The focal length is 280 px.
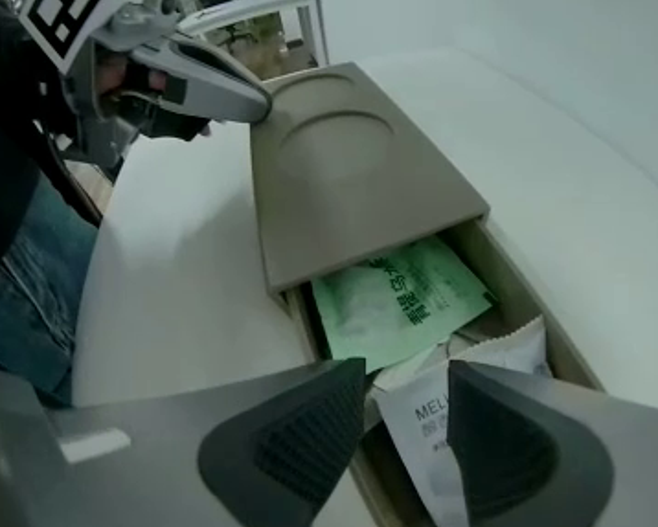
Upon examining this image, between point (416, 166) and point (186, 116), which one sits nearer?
point (416, 166)

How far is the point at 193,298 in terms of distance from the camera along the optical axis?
0.226 metres

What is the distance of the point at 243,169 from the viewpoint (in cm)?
29.9

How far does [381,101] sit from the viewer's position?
0.651 ft

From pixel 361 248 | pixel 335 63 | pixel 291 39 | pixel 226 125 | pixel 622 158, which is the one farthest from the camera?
pixel 291 39

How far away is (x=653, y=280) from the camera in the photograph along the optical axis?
0.413ft

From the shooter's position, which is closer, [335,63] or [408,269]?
[408,269]

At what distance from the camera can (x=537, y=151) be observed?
0.223 meters

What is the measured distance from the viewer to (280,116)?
21.3cm

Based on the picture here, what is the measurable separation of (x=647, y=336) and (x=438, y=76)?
1.412 ft

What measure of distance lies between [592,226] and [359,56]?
1.210 metres

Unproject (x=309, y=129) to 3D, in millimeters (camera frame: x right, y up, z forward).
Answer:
(-18, 99, 198)

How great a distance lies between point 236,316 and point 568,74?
1.508 ft

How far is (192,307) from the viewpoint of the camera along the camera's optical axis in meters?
0.222

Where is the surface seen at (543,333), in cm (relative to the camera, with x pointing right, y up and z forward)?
(9.7, -3.7, 10.5)

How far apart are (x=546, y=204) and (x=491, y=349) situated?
165 mm

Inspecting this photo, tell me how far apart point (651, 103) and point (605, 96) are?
0.200 ft

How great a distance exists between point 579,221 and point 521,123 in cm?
15.8

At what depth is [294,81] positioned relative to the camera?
25.1 centimetres

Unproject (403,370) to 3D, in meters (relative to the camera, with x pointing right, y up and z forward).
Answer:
(0.034, -0.052, 0.129)

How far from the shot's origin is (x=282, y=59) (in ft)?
8.322

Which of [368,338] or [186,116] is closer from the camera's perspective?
[368,338]

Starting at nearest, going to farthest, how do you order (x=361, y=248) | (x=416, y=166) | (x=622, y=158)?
(x=361, y=248) < (x=416, y=166) < (x=622, y=158)
